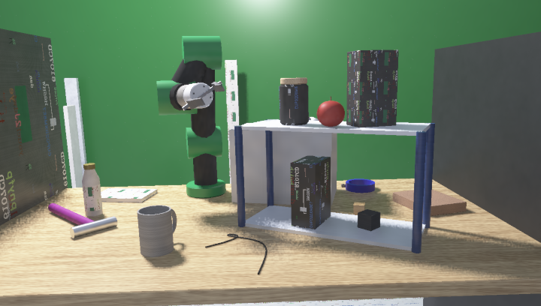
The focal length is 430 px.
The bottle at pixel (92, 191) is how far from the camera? 118.9 centimeters
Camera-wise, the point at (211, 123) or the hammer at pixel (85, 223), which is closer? The hammer at pixel (85, 223)
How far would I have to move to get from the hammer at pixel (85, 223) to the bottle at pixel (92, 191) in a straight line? 13.2 centimeters
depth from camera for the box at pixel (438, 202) 115.8 centimeters
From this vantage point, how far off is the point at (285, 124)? 104.0 centimeters
